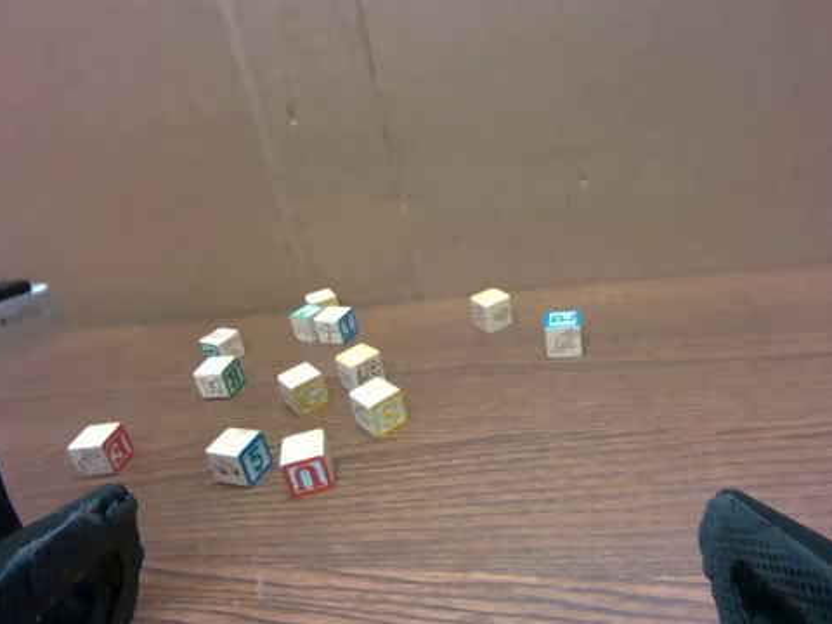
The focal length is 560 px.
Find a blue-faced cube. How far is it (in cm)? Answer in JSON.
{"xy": [564, 319], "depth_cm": 48.2}
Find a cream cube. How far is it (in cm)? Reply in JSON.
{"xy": [378, 406], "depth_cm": 42.3}
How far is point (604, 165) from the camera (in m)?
0.560
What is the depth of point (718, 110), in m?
0.517
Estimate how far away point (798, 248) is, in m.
0.561
